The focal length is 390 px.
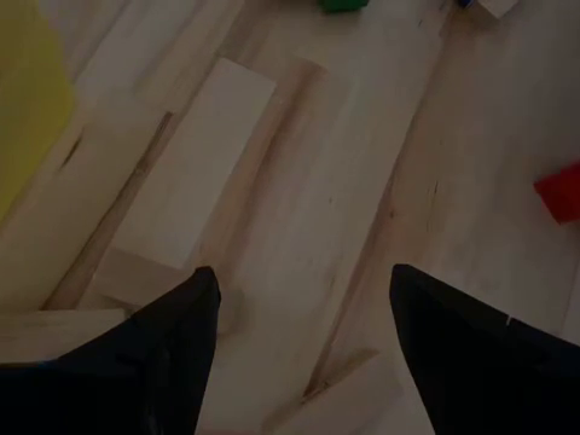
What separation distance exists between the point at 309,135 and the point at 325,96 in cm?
3.2

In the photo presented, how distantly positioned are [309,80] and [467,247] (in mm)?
150

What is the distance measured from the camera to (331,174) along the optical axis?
252mm

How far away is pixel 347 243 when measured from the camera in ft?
0.80

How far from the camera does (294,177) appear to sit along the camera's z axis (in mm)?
248

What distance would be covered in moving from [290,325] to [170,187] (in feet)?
0.35

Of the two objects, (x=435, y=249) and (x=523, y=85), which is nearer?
(x=435, y=249)

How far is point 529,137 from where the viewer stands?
0.930 ft

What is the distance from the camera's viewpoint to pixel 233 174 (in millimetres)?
241

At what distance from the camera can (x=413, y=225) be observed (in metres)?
0.25

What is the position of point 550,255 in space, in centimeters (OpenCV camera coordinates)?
(17.3, 2.5, 26.5)

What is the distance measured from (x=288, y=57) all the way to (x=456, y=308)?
0.746ft

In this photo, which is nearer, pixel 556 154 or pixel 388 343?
pixel 388 343

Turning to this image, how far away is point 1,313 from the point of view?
0.20 m

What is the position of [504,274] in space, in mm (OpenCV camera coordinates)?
(138, 37, 256)

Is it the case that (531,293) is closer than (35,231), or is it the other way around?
(35,231)

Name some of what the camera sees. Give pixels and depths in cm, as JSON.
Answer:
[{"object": "long wooden block", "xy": [191, 181], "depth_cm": 23.6}]

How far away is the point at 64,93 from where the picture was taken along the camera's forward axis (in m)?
0.22
